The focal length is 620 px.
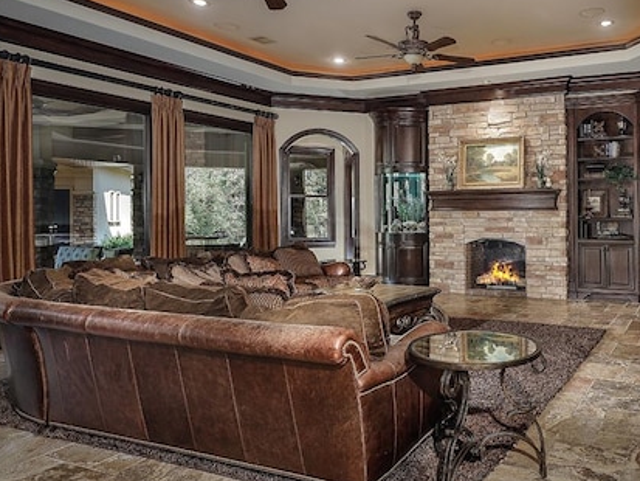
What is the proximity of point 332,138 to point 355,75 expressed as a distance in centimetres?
114

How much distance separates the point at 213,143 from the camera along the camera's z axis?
8.40m

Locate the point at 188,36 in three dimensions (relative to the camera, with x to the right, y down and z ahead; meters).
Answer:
(-1.45, -2.24, 6.71)

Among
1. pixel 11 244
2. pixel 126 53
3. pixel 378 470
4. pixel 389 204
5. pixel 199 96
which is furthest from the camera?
pixel 389 204

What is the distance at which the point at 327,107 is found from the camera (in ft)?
31.1

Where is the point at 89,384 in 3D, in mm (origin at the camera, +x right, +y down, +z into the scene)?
(-1218, 753, 3299)

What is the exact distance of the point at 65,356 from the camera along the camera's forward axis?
3334mm

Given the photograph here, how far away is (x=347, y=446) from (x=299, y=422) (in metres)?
0.23

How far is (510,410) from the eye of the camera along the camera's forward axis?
3.86 m

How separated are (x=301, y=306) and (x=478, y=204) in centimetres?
654

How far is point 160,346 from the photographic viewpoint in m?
2.95

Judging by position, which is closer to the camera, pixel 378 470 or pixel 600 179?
pixel 378 470

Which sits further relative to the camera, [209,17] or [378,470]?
[209,17]

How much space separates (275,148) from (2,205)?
443 cm

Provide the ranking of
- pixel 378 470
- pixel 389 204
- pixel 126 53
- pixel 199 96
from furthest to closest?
pixel 389 204 > pixel 199 96 > pixel 126 53 > pixel 378 470

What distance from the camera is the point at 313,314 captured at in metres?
2.77

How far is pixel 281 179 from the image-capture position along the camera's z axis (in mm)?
9328

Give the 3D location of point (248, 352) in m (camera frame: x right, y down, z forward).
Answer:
(-0.30, 0.47, 2.67)

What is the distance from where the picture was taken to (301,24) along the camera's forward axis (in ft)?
21.7

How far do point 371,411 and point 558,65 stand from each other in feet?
21.4

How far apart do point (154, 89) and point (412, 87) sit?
3.69 metres

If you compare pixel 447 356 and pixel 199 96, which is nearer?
pixel 447 356

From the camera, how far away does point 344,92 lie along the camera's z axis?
907cm
